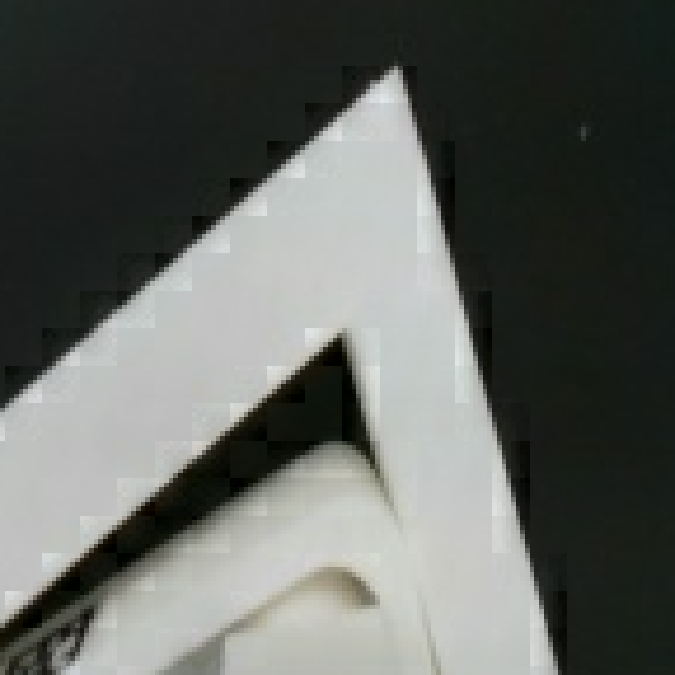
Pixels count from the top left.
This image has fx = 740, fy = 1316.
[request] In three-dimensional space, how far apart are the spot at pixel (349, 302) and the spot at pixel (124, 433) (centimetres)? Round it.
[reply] 4 centimetres
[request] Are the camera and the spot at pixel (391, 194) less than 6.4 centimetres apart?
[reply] no
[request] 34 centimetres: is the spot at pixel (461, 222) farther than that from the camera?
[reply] no
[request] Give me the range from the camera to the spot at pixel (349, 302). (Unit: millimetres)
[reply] 140 millimetres
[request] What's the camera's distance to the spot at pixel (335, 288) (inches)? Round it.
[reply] 5 inches
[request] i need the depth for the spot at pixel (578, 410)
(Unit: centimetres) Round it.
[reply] 17 centimetres
